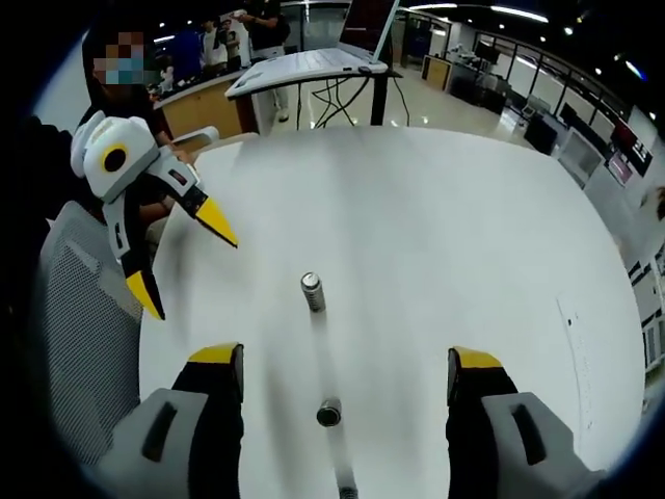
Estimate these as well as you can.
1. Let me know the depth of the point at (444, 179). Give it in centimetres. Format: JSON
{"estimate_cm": 32.4}
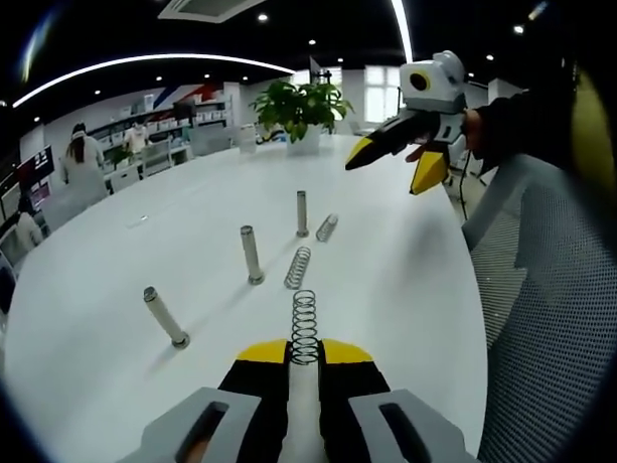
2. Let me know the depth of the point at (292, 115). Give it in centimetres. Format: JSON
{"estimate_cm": 72.3}
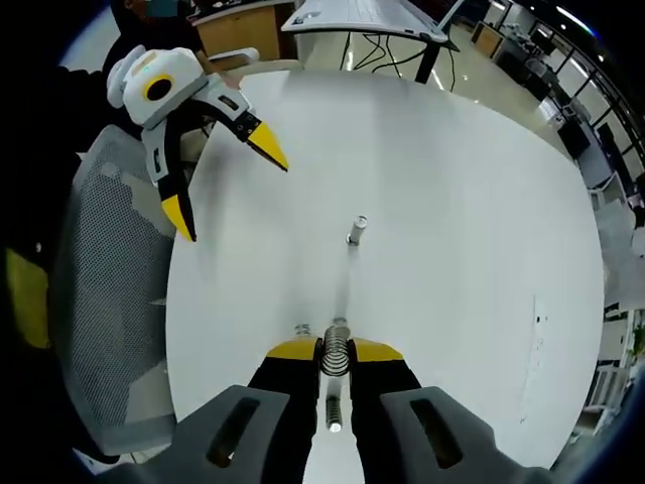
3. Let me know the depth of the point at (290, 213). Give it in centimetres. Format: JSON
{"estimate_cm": 25.4}
